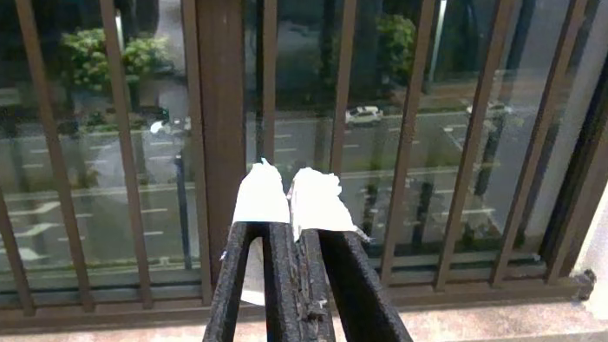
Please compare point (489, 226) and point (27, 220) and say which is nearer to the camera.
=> point (27, 220)
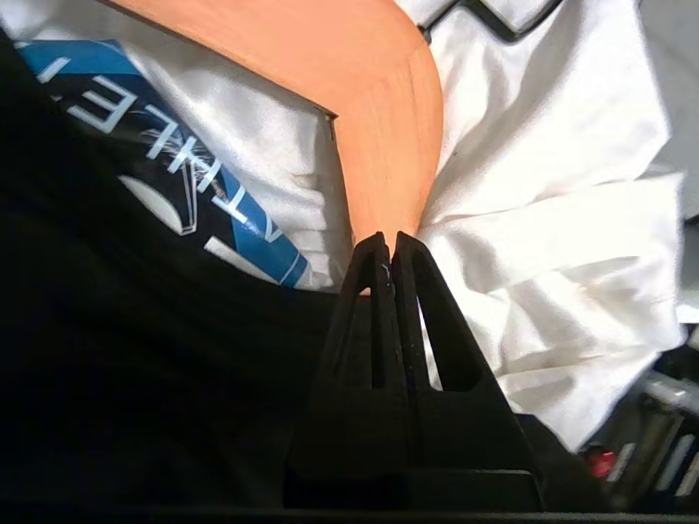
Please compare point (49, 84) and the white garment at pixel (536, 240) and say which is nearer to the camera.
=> point (49, 84)
